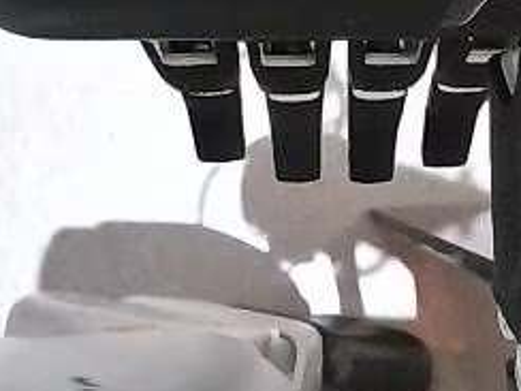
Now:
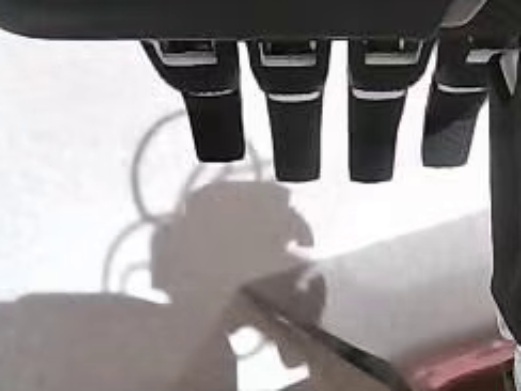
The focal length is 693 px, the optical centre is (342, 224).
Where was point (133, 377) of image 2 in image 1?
[246, 269]
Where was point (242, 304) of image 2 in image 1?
[365, 225]
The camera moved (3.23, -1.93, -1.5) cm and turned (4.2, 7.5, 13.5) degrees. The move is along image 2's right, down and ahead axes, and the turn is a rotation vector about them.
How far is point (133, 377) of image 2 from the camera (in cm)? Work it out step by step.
In image 1: (246, 269)
Lens distortion: small
Corrected for the turn = (246, 269) rotated by (-4.2, -7.5, -13.5) degrees = (171, 355)
Shift in x = 171 - 133 = 38 px
Pixels from centre = 171 - 342 = -171 px
Depth = (focal length * move right - pixels from centre * move ahead) / shift = (693 * 3.23 - (-171) * (-1.5)) / 38 = (2238.39 - 256.5) / 38 = 1981.89 / 38 = 52.2 cm
